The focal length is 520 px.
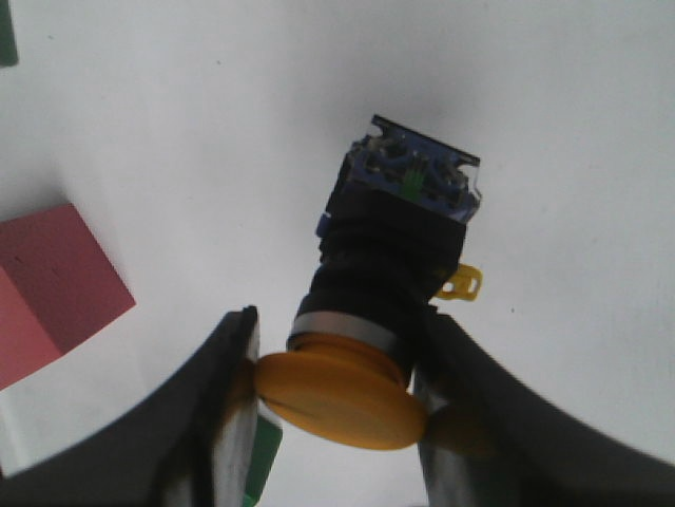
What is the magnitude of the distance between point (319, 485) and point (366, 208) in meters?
0.203

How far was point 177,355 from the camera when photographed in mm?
263

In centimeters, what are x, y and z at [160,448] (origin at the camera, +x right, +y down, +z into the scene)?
(-2.1, 2.6, 6.2)

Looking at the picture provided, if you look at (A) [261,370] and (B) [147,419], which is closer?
(B) [147,419]

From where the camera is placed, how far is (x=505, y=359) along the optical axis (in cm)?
24.4

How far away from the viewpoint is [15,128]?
0.246 metres

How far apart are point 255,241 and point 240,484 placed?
15.8cm

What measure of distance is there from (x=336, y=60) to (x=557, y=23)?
90 mm

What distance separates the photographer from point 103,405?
0.904ft

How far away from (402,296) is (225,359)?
4.2 cm

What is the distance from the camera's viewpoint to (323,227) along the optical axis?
0.424 ft

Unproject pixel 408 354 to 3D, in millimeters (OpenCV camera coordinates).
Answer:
(15, 26, 109)

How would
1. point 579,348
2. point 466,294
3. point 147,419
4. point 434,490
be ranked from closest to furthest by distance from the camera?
point 147,419 → point 434,490 → point 466,294 → point 579,348

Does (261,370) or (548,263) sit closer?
(261,370)

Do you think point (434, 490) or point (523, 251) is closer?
point (434, 490)

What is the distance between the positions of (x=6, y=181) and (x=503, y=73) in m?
0.234

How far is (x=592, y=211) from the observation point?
224 mm

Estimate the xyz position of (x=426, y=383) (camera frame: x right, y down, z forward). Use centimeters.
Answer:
(1.7, 3.0, 10.2)

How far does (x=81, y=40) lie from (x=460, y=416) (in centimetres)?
23.3

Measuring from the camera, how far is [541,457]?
0.198 feet

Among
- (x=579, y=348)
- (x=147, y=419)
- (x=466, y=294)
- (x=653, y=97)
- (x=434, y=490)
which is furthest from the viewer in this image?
(x=579, y=348)

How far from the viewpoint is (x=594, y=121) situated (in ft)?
0.710

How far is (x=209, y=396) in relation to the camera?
78mm
